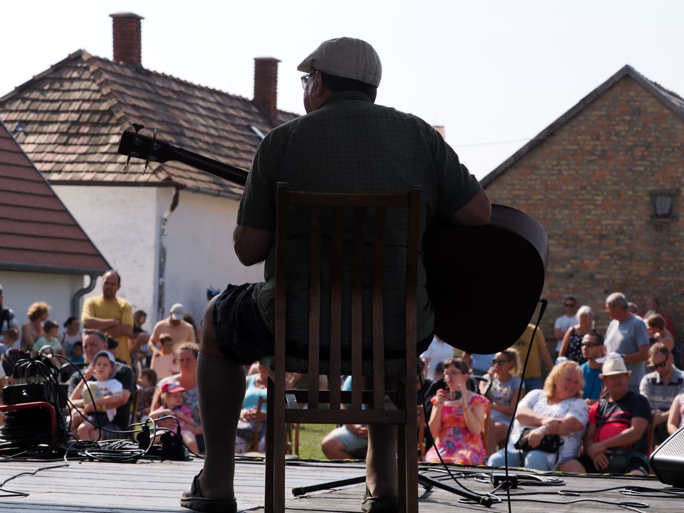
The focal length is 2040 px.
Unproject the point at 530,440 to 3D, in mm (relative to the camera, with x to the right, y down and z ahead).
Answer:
(1338, 1306, 14523)

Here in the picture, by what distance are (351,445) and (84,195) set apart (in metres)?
24.7

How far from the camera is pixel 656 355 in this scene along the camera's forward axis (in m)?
16.5

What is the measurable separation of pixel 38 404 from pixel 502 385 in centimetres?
699

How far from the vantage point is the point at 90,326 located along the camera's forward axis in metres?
21.9

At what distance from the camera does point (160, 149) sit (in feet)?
27.5

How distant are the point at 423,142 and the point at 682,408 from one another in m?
8.48

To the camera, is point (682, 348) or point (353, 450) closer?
point (353, 450)

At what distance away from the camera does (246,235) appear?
6.67 m

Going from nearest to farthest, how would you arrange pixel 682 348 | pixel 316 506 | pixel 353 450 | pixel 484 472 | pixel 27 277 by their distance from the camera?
1. pixel 316 506
2. pixel 484 472
3. pixel 353 450
4. pixel 27 277
5. pixel 682 348

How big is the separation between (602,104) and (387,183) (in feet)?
122

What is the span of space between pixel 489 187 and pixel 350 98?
37316mm

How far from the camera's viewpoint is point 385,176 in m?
6.56

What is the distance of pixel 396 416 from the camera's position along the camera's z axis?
21.1ft

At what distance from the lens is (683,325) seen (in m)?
41.6

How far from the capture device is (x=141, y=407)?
18.5 m

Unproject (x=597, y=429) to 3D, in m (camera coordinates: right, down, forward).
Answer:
(1.81, 1.23, 14.52)

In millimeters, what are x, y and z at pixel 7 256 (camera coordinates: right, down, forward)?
(-5008, -4, 30632)

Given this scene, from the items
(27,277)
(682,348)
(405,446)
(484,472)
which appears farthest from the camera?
(682,348)

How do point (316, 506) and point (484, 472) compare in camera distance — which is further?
point (484, 472)

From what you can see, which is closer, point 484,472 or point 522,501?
point 522,501

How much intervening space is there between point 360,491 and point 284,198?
2.69 metres

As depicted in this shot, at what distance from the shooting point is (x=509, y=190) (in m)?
43.9
